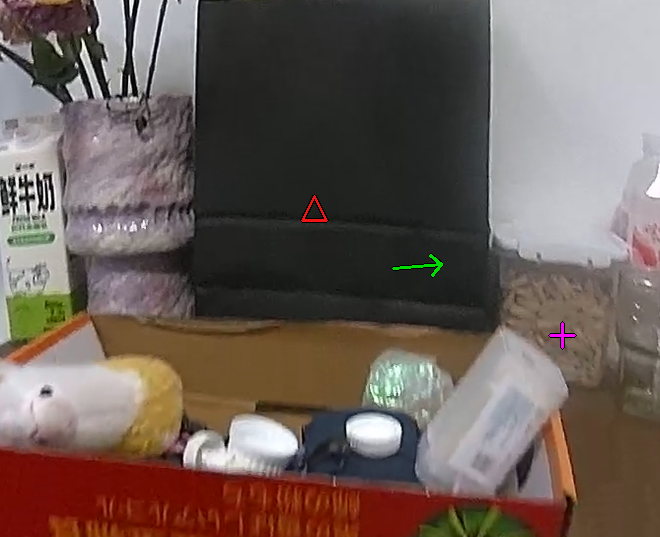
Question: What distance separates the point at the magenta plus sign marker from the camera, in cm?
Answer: The camera is separated from the point at the magenta plus sign marker by 60 centimeters.

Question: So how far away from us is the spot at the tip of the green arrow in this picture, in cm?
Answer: The distance from the camera to the spot at the tip of the green arrow is 61 centimeters.

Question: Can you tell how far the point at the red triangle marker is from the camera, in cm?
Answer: Judging by eye, the point at the red triangle marker is 63 centimeters from the camera.

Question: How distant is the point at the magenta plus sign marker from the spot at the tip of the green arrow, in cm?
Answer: The point at the magenta plus sign marker lies at a distance from the spot at the tip of the green arrow of about 12 centimeters.

